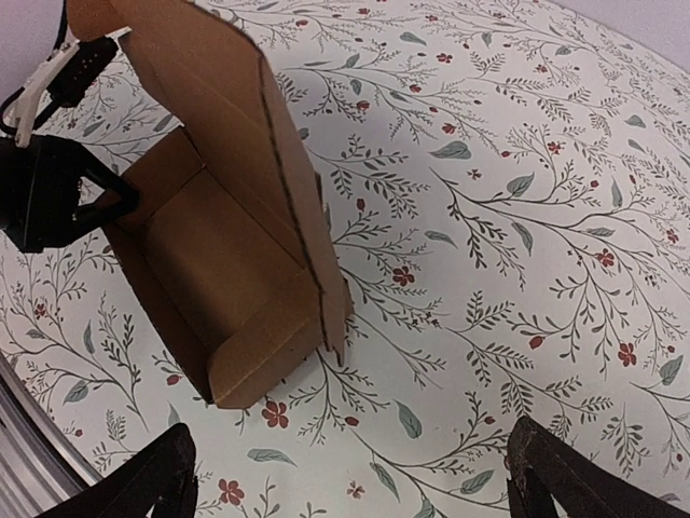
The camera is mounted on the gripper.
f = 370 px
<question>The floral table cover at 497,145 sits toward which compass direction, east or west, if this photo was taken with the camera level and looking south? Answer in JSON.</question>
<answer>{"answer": "west"}</answer>
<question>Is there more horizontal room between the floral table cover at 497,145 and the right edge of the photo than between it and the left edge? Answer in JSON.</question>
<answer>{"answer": "no"}</answer>
